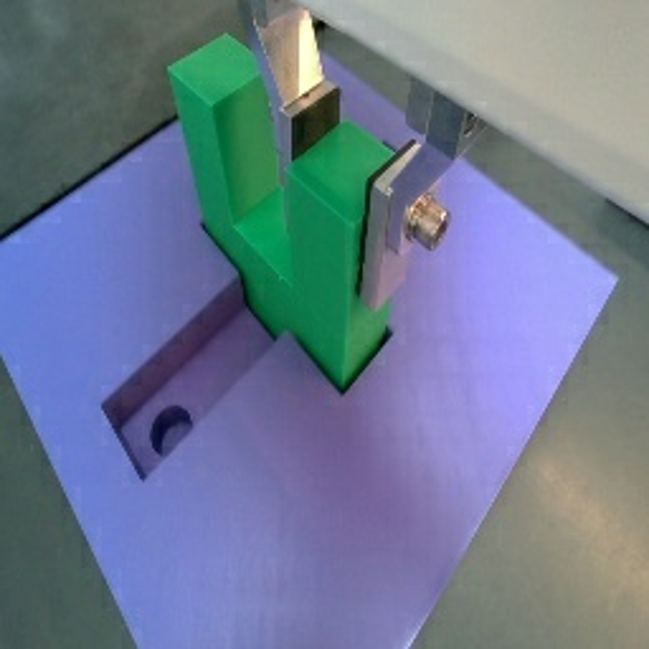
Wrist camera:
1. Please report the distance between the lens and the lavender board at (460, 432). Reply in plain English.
The lavender board at (460, 432) is at a depth of 16.0 cm.
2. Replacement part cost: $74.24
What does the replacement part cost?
The replacement part costs $74.24.
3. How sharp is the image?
The image is somewhat soft and low in resolution, but the main shapes are clear.
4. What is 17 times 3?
It is 51.
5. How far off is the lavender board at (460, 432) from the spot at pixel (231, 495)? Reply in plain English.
The spot at pixel (231, 495) and the lavender board at (460, 432) are 9.2 cm apart.
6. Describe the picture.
A metal gripper holds one prong of a green U-shaped block that sits in a slot in a purple board on a grey surface.
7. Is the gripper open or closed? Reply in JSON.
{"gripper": "closed on an object"}
